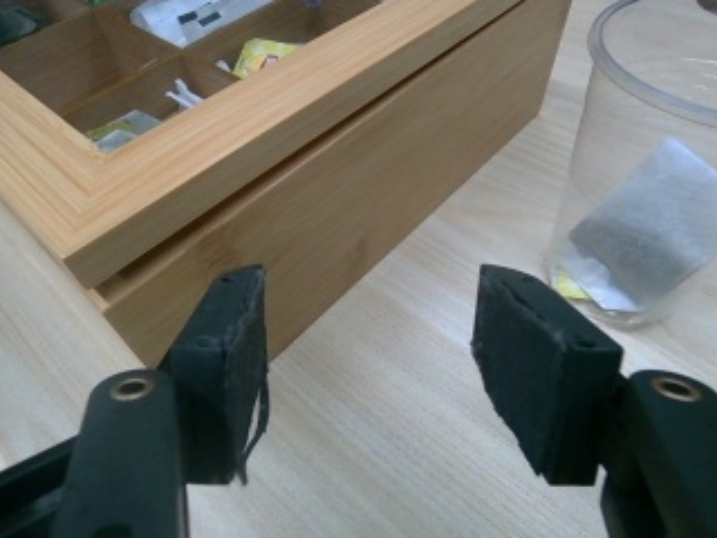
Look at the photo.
- i need the depth for point (695, 281)
Answer in millimetres. Roughly is fine.
- 153 millimetres
- delta depth point (697, 357) vs point (348, 162) in millimetres? Roughly is fine.
- 25 millimetres
- Depth reading at point (341, 514) in millimetres? Roughly is fine.
- 147 millimetres
- I want to know how far point (126, 366) is from the camera. Answer in millimetres. Roughly is fine.
- 180 millimetres
- Point (81, 39) farther than point (287, 483) by in millimetres? Roughly is fine.
- 52 millimetres
- Using depth, how far is point (126, 366) from point (697, 357) in millimetres? Roughly is fine.
- 206 millimetres
